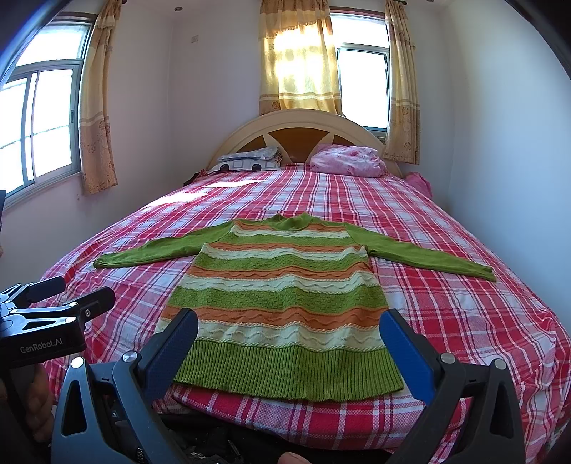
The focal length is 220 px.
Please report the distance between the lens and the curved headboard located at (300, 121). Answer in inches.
70 in
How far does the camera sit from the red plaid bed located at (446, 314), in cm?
30 cm
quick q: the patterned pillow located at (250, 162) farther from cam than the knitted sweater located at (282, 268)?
Yes
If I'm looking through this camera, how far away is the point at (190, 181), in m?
1.98 m
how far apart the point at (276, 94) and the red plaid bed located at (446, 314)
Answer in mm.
2101 mm
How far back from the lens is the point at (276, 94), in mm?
1685 mm
